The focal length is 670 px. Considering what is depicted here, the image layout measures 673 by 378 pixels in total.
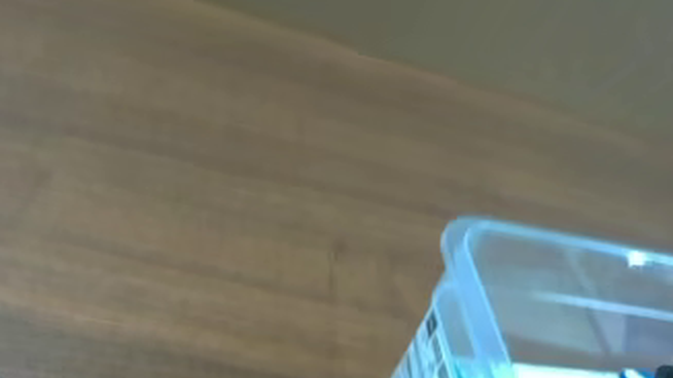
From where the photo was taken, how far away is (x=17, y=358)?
0.883ft

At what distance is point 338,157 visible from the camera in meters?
0.472

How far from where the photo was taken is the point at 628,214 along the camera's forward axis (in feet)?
1.810

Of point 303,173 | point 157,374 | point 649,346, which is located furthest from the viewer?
point 303,173

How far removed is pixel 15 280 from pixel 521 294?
8.90 inches

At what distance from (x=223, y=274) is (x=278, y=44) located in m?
0.294

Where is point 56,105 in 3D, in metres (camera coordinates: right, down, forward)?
(-0.174, -0.052, 0.410)

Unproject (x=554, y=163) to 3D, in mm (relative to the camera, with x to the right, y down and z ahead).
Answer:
(189, -23, 582)

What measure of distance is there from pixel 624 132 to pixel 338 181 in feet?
1.264

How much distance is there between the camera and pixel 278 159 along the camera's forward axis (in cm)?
44.4

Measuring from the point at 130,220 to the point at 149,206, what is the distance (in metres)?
0.017

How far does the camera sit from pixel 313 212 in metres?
0.413

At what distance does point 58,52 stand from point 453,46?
352 millimetres

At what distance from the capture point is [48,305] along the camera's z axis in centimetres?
29.4

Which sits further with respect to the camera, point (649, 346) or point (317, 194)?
point (317, 194)

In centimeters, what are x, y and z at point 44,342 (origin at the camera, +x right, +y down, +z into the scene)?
(-12.2, 6.4, 27.9)

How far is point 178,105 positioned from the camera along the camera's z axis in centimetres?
45.6

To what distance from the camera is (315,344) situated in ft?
1.083

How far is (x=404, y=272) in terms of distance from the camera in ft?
1.304

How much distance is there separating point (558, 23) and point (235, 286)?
1.411 feet

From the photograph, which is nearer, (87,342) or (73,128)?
(87,342)

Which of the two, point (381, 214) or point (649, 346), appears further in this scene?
point (381, 214)

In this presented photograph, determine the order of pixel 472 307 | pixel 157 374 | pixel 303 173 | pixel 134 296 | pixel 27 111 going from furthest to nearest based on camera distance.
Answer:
1. pixel 303 173
2. pixel 27 111
3. pixel 134 296
4. pixel 157 374
5. pixel 472 307
